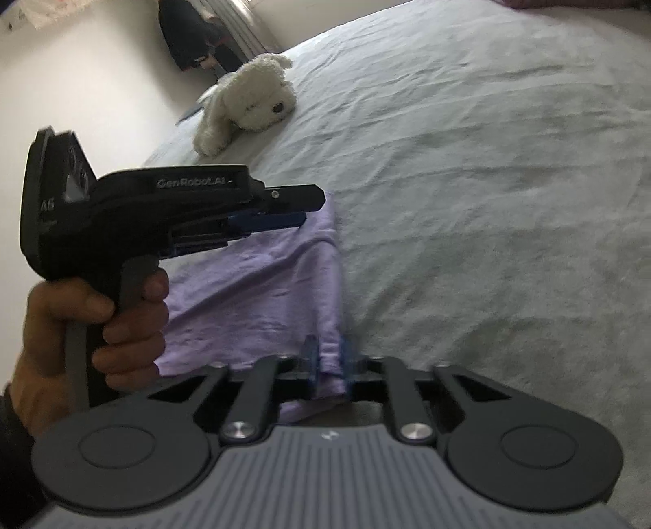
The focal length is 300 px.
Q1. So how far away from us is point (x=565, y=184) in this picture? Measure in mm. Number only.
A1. 144

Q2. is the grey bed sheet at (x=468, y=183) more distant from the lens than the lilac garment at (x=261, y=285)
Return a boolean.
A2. False

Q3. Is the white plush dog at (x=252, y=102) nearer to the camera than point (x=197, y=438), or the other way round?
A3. point (x=197, y=438)

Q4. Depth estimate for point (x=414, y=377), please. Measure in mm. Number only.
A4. 83

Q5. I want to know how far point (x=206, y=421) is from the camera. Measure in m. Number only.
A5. 0.063

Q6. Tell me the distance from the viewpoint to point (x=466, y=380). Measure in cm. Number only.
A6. 7.6

